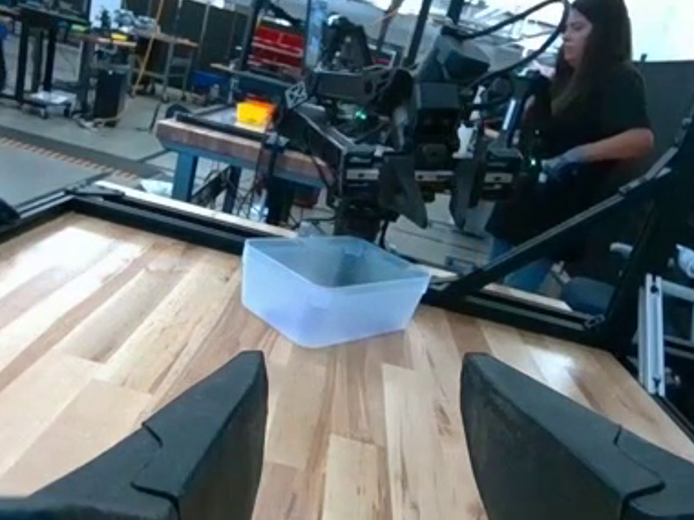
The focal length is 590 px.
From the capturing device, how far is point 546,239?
0.749m

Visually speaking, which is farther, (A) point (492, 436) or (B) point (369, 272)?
(B) point (369, 272)

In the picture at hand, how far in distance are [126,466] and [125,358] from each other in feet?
1.409

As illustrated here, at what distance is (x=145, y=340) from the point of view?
49.3 centimetres

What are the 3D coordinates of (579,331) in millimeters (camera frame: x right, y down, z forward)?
(304, 94, 788)

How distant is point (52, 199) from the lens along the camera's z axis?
0.726 m

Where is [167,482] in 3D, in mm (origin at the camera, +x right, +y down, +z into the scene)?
(-18, 23, 59)

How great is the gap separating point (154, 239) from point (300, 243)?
0.665ft

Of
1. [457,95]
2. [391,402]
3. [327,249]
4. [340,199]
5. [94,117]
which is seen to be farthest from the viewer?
[94,117]

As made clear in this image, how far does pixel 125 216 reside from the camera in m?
0.762

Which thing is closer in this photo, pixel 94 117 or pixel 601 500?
pixel 601 500

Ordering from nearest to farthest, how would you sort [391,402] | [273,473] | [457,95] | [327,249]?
[273,473] < [391,402] < [457,95] < [327,249]

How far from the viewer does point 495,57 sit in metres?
0.701

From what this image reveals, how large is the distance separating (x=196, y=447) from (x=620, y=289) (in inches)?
31.13

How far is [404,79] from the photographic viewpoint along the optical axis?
659 millimetres

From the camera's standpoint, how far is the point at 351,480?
0.391 meters

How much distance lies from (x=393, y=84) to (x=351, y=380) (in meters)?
0.335

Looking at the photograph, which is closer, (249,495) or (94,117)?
(249,495)

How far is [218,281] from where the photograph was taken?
664 mm

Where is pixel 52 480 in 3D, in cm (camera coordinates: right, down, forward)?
(-16.6, 12.4, 31.8)

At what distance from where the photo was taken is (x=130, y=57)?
16.005 ft

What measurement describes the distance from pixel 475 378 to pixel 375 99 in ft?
2.033

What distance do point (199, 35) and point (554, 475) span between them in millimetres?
5045
